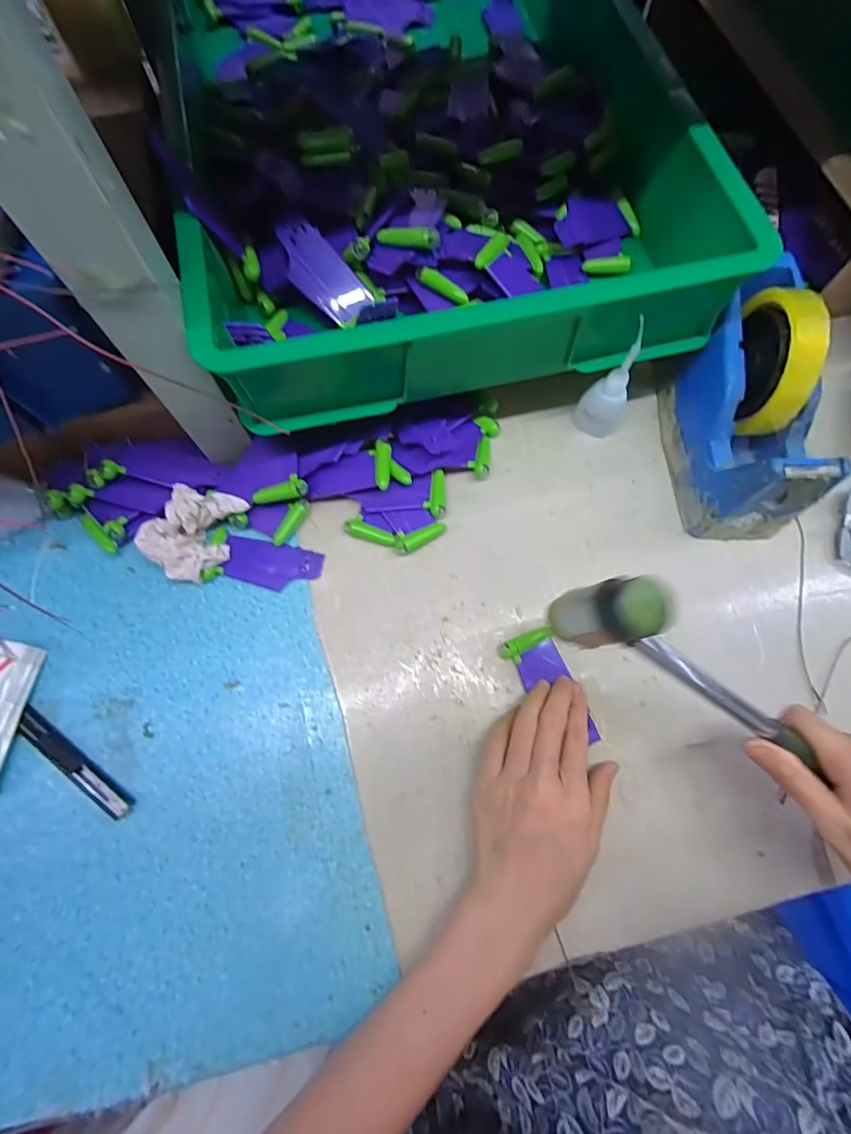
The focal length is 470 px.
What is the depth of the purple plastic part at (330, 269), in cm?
34.5
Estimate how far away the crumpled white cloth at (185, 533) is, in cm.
36.8
